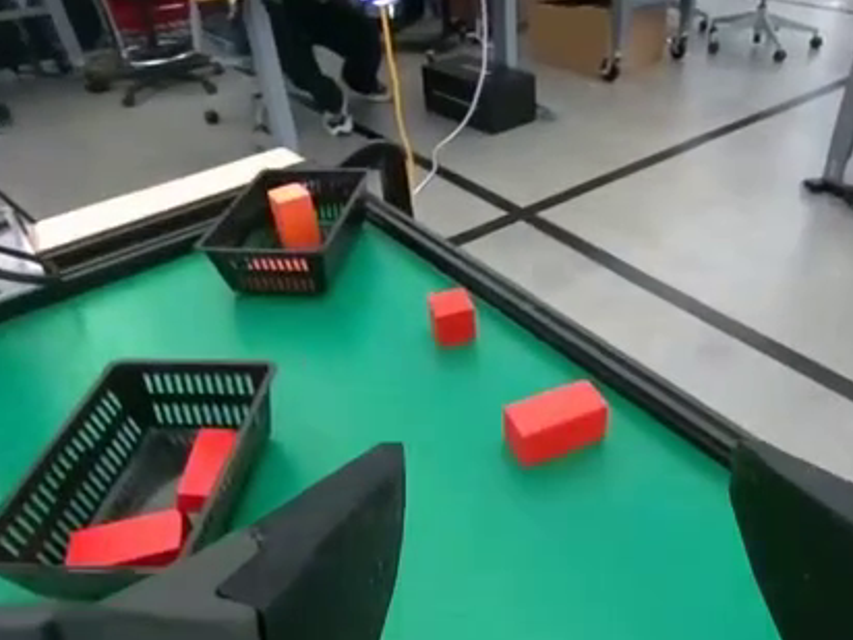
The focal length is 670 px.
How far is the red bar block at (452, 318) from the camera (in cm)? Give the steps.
Physical span ≈ 4.3 cm
Edge pixels: (447, 290), (458, 345)
Apparent span = √((458 − 447)² + (345 − 290)²) = 56 px
Depth = focal length × physical span ÷ apparent span = 670 × 4.3 ÷ 56 = 51.4 cm
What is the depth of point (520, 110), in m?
3.116
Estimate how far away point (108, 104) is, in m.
3.511
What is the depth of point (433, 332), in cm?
51.9
